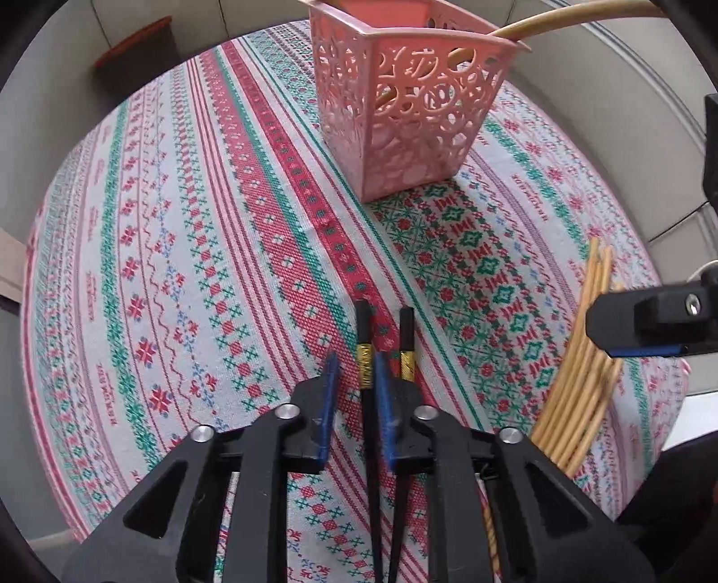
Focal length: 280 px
Question: Is pixel column 418, row 406 nearer than 0.1m to the camera or not?
Answer: Yes.

Question: does pixel column 330, row 303 exceed 0.3m in distance from the camera
Answer: No.

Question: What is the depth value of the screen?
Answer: Not in frame.

Question: Which is at less depth: the pink perforated basket or pixel column 251, row 262?
Answer: The pink perforated basket.

